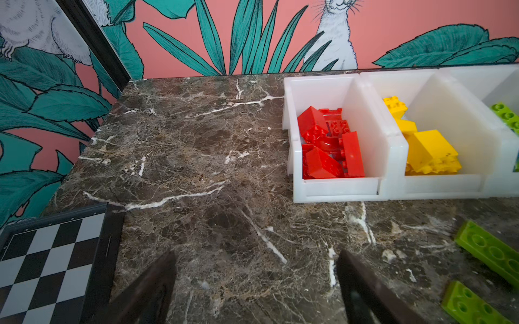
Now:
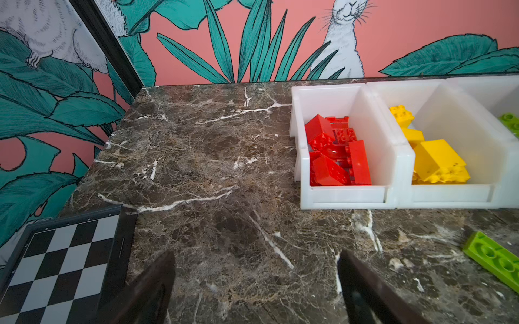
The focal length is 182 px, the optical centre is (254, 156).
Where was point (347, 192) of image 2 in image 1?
[341, 185]
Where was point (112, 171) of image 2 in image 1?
[98, 168]
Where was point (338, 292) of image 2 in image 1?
[331, 285]
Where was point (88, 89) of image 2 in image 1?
[70, 82]
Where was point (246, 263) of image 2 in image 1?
[238, 259]
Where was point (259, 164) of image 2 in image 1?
[252, 158]
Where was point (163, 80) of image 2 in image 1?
[151, 73]
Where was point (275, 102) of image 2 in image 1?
[267, 94]
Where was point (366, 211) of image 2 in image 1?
[360, 203]
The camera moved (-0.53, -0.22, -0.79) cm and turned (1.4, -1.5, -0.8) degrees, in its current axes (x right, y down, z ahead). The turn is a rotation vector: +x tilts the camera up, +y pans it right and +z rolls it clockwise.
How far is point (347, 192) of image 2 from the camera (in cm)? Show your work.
Same point in image 1: (341, 185)
Lens distortion: small
Corrected for the turn = (341, 185) rotated by (-1.4, 1.5, 0.8) degrees = (347, 191)
Shift in y = 191 - 192 = -1 px, too small to triangulate
Depth ≈ 23.1 cm
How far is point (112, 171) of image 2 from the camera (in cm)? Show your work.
Same point in image 1: (98, 168)
Lens distortion: small
Corrected for the turn = (98, 168) rotated by (-1.4, 1.5, 0.8) degrees = (106, 170)
Shift in x = 106 - 112 = -6 px, too small to triangulate
Depth ≈ 33.4 cm
